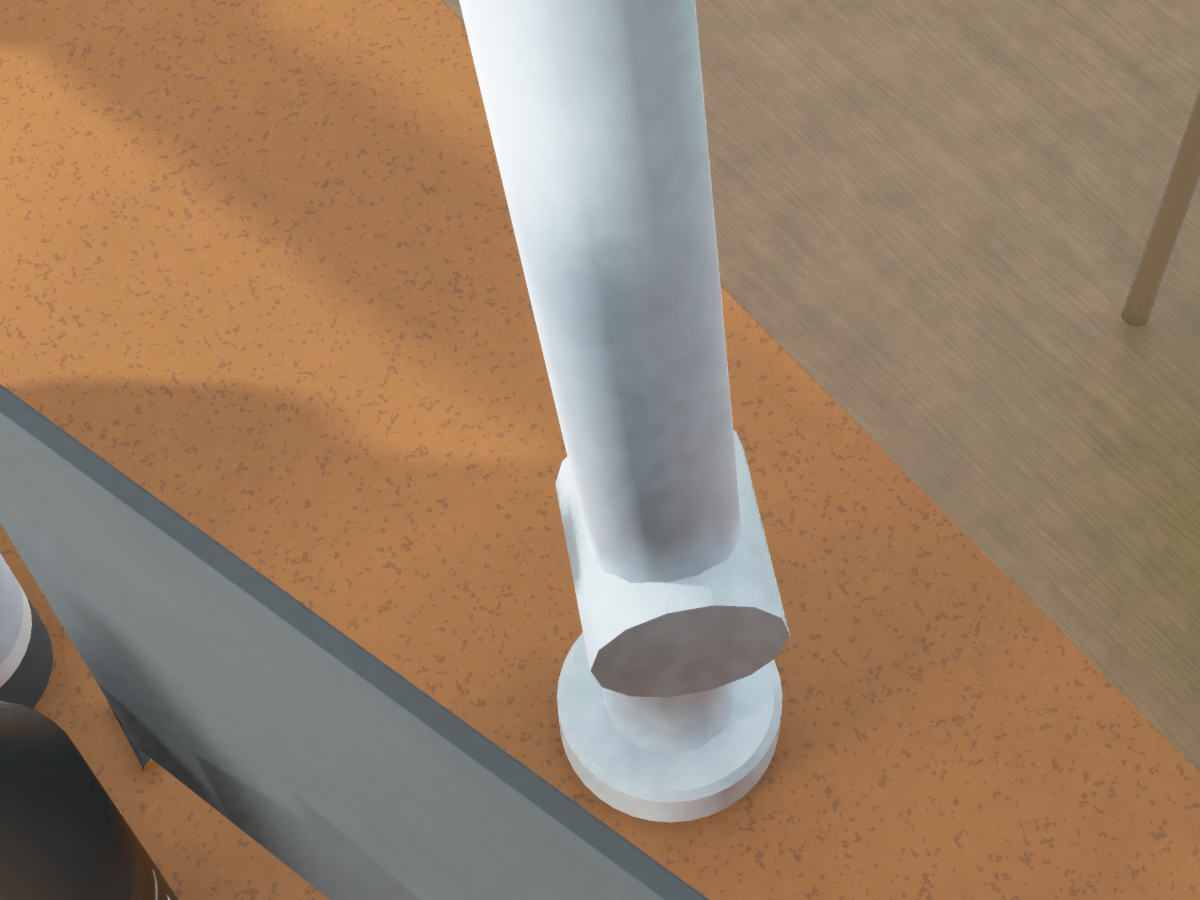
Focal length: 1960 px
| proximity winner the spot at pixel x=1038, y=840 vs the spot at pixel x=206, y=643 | the spot at pixel x=206, y=643 |
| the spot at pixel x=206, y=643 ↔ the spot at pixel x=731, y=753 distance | 16 in |
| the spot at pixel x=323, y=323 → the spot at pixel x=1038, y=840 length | 19 in |
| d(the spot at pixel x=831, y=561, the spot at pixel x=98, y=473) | 22 in |
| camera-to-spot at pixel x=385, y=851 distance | 26 in |
